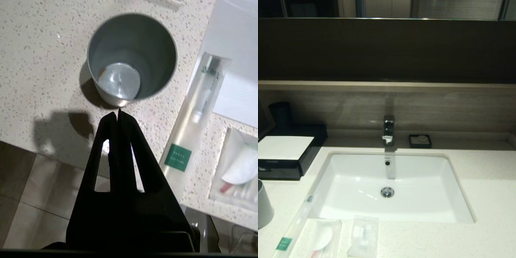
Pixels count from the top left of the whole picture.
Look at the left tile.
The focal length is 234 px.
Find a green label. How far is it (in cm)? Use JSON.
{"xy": [178, 157], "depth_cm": 29.5}
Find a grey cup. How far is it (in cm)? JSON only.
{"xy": [132, 59], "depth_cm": 28.9}
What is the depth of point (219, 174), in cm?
30.4
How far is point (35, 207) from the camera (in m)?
1.198
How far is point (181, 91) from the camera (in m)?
0.314
